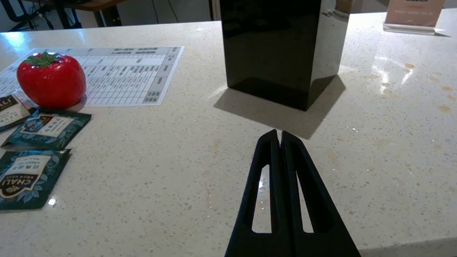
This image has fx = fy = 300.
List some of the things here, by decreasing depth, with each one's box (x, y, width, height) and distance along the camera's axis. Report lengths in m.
1. red tomato: [17, 52, 69, 57]; 0.388 m
2. green tea bag packet: [1, 109, 90, 41]; 0.375 m

